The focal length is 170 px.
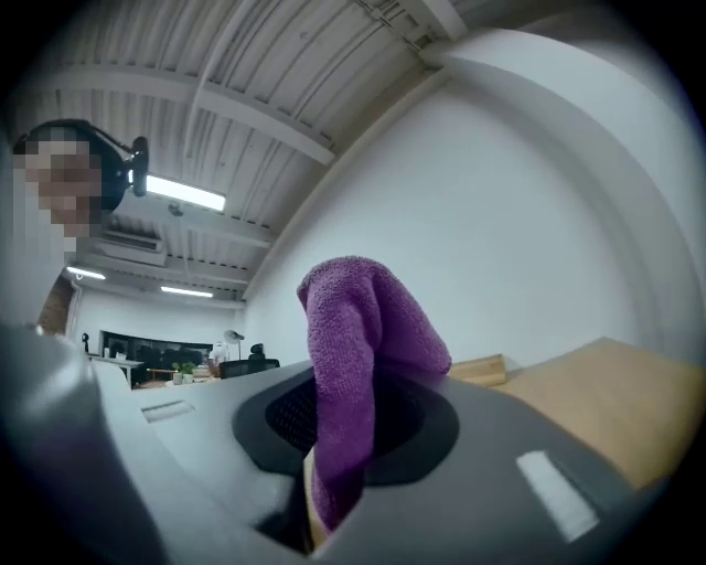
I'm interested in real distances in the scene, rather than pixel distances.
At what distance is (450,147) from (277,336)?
2490mm

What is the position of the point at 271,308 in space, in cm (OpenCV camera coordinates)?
(-108.9, 45.6, 217.6)

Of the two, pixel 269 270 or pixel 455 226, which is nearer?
pixel 455 226

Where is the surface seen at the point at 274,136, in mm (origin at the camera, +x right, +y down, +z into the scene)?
(-610, -1117, 1038)

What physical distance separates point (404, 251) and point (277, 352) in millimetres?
2036

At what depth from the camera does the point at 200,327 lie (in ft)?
9.651

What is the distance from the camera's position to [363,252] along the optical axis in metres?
1.102

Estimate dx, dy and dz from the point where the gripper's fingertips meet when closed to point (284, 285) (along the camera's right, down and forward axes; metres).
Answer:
(-0.805, 0.064, 1.858)

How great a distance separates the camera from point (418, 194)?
83.8 cm

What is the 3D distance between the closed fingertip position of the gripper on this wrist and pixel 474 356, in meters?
0.730

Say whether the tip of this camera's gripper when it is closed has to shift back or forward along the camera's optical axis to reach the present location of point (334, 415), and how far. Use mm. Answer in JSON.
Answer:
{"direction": "back", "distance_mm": 40}

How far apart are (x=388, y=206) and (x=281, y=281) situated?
1.595 m

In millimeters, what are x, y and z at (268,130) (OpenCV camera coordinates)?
(-639, -1134, 983)

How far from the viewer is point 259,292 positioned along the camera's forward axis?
104.58 inches

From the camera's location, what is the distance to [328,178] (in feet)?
4.663

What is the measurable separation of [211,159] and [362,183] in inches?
63.18

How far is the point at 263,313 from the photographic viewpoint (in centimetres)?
245.4

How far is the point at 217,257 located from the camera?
8.928ft

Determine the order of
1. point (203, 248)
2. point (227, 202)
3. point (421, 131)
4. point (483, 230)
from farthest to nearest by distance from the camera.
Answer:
point (203, 248) → point (227, 202) → point (421, 131) → point (483, 230)

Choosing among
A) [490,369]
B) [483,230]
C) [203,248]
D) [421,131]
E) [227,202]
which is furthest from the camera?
[203,248]

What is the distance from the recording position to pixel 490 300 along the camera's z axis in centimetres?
54.8

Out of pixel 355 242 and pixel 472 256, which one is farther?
pixel 355 242

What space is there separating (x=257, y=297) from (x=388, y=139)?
2.930 metres

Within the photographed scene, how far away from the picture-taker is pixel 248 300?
10.472 feet

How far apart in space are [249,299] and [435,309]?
11.380ft

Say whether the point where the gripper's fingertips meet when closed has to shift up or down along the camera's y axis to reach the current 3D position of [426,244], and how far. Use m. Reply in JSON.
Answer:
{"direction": "up", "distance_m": 0.210}

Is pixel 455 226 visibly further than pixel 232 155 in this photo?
No
